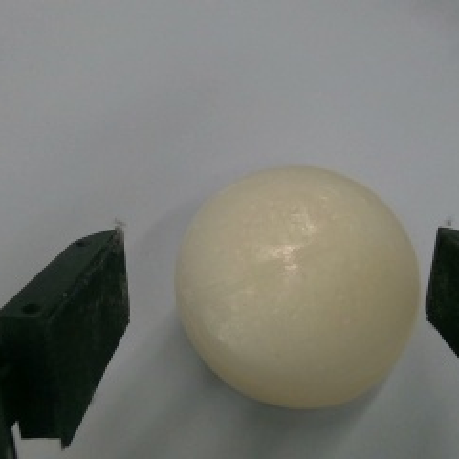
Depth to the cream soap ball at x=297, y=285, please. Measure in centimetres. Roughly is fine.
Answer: Estimated at 10 centimetres.
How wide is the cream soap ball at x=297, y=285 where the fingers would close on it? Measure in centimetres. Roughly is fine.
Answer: About 6 centimetres across.
